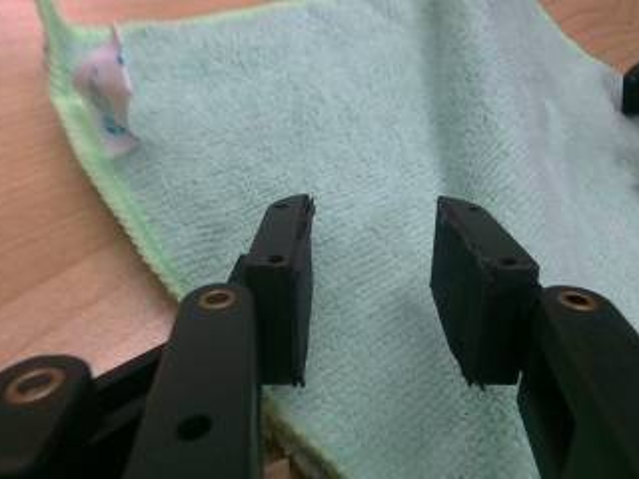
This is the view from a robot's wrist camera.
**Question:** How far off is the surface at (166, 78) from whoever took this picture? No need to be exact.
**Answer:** That's 14 cm.

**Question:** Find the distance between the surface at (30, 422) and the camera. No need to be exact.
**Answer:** Around 5 cm.

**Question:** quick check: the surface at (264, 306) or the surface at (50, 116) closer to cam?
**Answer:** That's the surface at (264, 306).

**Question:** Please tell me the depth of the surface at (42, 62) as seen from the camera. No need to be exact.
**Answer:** That's 13 cm.

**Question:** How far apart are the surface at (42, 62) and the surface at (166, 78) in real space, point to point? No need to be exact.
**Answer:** 3 cm

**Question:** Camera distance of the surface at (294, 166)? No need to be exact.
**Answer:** 13 cm.

